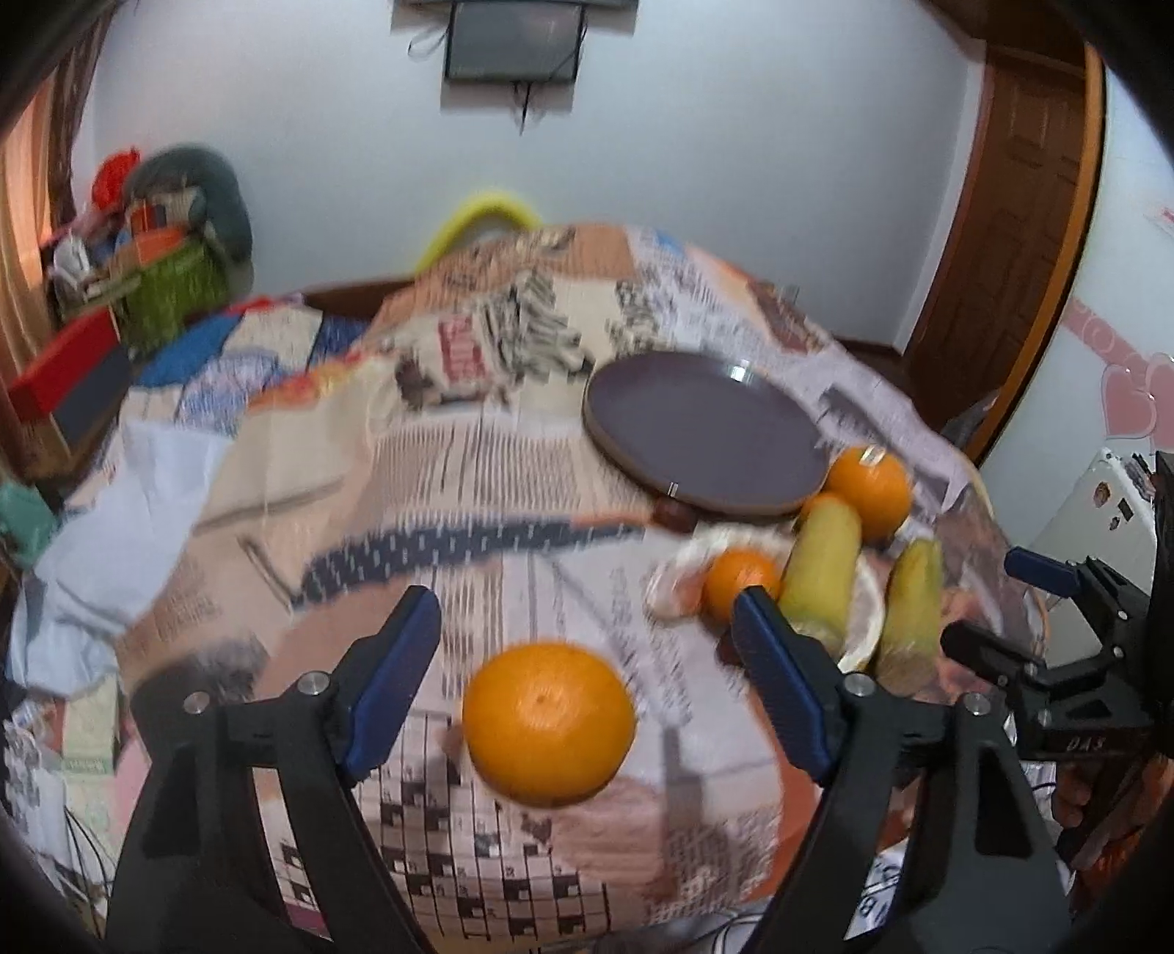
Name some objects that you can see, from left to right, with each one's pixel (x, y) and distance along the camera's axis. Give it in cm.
orange fruit: [546, 724]; 13.1 cm
white plate: [664, 594]; 21.3 cm
dark gray plate: [706, 432]; 33.4 cm
orange fruit: [734, 571]; 20.0 cm
orange fruit: [870, 478]; 25.2 cm

